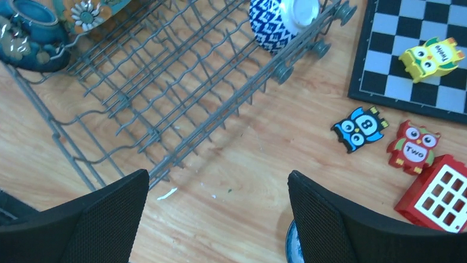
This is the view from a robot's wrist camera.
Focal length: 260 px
Projected onto the approach axis, the distance from the fingertips to the dark blue bowl at (22, 33) comes to 27 centimetres.
The horizontal offset in the image from the tool tip to the dark blue bowl at (22, 33) is 29 centimetres left.
From the viewpoint of this photo, the blue floral bowl at (293, 248) is 33 centimetres away.
